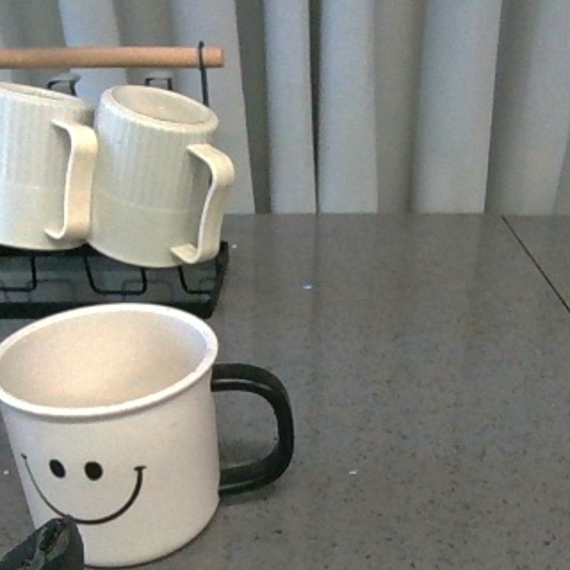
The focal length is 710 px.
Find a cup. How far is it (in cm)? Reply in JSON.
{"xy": [104, 389], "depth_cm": 34.5}
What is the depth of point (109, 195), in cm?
45.1
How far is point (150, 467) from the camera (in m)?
0.281
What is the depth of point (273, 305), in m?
0.540
